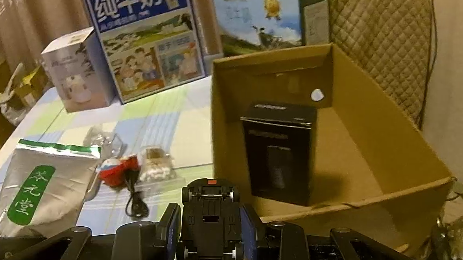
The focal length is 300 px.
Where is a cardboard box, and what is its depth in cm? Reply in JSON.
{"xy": [379, 181], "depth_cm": 36.3}
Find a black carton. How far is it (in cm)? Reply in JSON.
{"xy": [279, 132], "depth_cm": 31.4}
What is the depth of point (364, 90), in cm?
37.0
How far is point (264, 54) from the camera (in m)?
0.472
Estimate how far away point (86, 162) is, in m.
0.226
